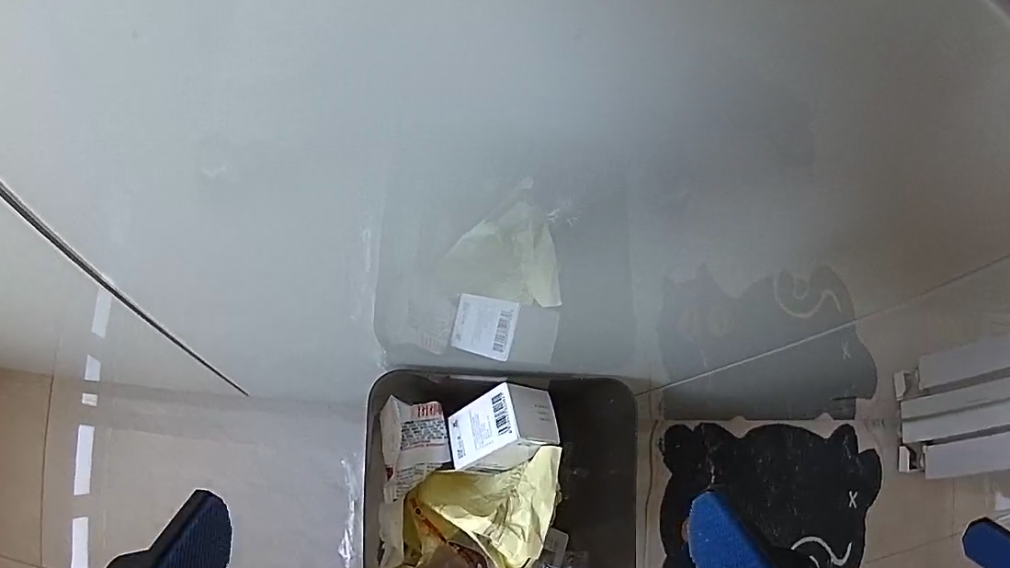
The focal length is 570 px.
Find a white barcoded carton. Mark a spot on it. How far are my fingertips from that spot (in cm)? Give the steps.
Where the fingertips would meet: at (462, 481), depth: about 13.1 cm
White barcoded carton: at (495, 433), depth: about 40.2 cm
Forward = object depth - fingertip depth = 40.2 - 13.1 = 27.1 cm
Right of the fingertips: about 2.4 cm
Down from the fingertips: about 3.6 cm
Total distance = sqrt(forward^2 + right^2 + down^2) = sqrt(27.1^2 + 2.4^2 + 3.6^2) = 27.4 cm
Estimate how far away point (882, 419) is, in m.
0.901
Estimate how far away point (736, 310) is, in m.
0.248
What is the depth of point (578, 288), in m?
0.229
